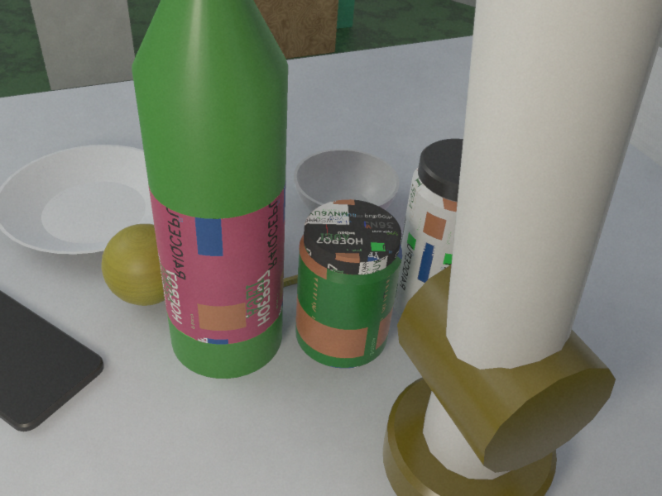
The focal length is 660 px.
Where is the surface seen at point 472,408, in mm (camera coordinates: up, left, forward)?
(-84, -74, 346)

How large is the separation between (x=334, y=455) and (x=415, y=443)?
6.2cm

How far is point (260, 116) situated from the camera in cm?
36.6

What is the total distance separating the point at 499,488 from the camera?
0.409 m

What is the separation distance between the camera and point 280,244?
0.453 m

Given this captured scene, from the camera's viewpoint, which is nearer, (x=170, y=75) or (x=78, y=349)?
(x=170, y=75)

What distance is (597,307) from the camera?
1.915 feet

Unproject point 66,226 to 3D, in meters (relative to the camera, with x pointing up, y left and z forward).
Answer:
(0.019, 0.244, 0.613)

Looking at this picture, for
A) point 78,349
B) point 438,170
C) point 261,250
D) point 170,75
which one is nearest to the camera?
point 170,75

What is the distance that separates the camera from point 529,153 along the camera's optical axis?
246 millimetres

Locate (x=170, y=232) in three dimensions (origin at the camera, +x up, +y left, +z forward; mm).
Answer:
(10, 100, 416)

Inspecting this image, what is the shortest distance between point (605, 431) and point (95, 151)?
533 millimetres

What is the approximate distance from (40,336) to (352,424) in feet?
0.814

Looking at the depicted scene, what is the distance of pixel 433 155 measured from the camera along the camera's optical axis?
475mm

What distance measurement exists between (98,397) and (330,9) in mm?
2165

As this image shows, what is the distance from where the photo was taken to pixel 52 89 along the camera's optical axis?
2.178m

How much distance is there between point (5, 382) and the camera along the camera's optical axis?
18.73 inches

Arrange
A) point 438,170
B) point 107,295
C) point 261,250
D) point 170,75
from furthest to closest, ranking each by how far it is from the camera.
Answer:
point 107,295 → point 438,170 → point 261,250 → point 170,75

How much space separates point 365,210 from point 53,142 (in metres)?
0.416

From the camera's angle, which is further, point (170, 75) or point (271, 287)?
point (271, 287)

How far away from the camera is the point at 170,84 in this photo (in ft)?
1.138

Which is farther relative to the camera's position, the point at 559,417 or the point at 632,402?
the point at 632,402
